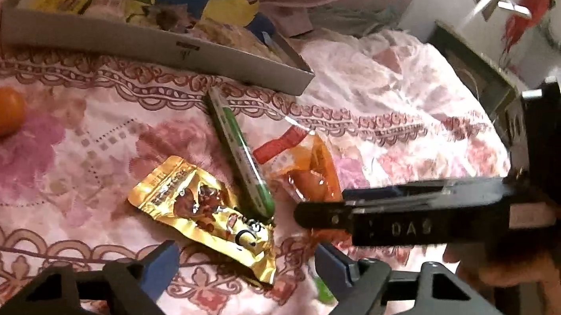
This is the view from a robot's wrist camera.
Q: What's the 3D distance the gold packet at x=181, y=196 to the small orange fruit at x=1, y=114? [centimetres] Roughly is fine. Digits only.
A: 13
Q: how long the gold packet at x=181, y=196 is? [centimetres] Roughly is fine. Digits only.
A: 10
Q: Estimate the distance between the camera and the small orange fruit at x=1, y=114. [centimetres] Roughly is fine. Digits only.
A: 13
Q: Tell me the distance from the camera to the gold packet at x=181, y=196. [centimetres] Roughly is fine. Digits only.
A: 18
